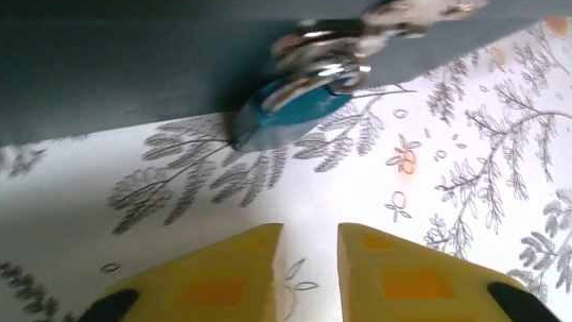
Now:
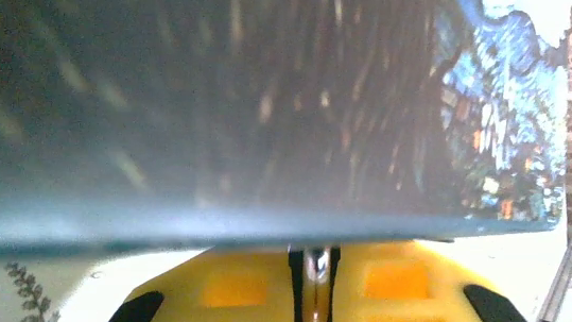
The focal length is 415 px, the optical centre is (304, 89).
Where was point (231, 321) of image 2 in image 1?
moved
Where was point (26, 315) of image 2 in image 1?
[35, 320]
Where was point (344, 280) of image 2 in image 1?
moved
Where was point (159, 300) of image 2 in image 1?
on the gripper
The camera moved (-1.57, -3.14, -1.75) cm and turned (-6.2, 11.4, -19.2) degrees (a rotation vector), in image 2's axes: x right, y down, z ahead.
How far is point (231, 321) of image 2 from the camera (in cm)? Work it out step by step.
In image 1: it moved, so can't triangulate
Depth ≈ 5.8 cm
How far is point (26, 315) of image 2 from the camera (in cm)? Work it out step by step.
In image 1: (35, 320)
Lens distortion: small
With the camera's turn undone = (35, 320) rotated by (6.2, -11.4, 19.2) degrees = (-151, 174)
Disparity in x = -151 - 26 = -177 px
Pixels from centre = -151 - 304 = -455 px
Depth = (focal length · move right - pixels from centre · move ahead) / disparity = (415 · (-1.57) - (-455) · (-1.75)) / (-177) = (-651.55 - 796.25) / (-177) = -1447.8 / (-177) = 8.2 cm
